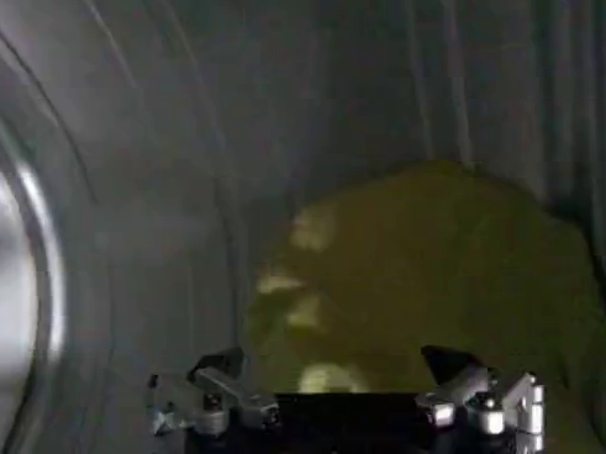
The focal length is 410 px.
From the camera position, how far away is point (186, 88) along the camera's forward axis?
319 millimetres

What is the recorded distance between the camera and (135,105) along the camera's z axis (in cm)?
33.2

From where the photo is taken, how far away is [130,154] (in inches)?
13.82

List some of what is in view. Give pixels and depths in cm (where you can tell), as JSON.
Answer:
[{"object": "ribbed drum wall", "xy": [163, 125], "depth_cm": 33.6}, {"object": "yellow-green clothes", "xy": [433, 272]}]

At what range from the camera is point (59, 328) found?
0.410 meters

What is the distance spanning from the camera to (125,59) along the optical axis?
316 mm

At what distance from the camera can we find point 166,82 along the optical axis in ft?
1.047
